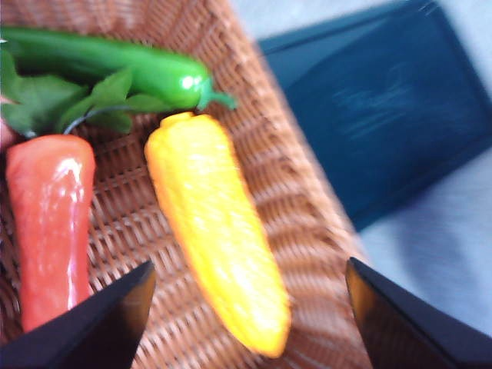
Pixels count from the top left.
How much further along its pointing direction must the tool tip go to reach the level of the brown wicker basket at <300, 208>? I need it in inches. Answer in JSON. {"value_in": 3.0}
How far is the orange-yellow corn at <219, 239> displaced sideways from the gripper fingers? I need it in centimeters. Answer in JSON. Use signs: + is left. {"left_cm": 1.8}
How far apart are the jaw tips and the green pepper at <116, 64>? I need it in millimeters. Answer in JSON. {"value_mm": 139}
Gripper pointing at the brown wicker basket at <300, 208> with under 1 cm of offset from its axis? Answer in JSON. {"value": false}
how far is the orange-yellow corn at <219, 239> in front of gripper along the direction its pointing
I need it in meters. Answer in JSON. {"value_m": 0.054}
